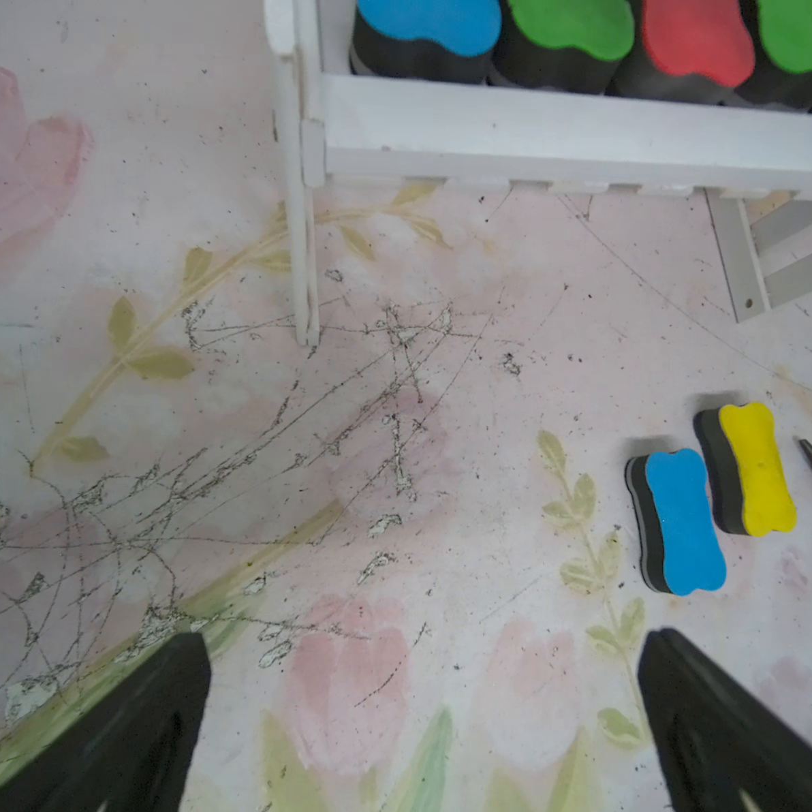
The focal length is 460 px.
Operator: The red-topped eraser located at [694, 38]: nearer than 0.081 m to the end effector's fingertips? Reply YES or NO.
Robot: NO.
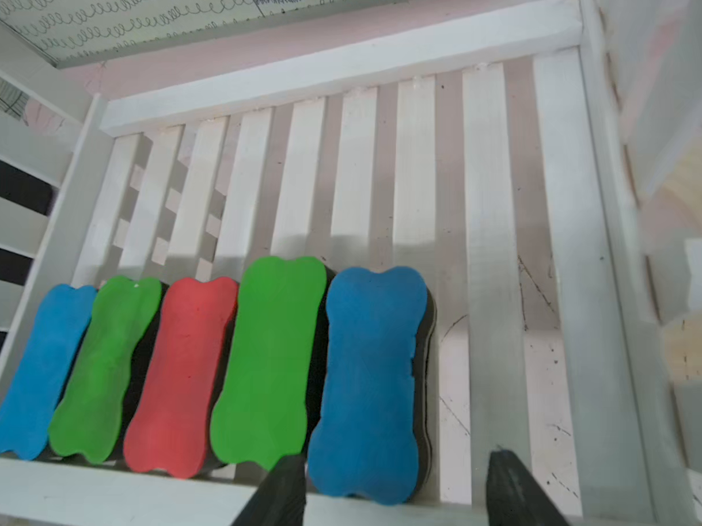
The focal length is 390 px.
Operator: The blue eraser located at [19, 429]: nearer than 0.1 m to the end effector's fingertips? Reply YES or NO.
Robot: NO.
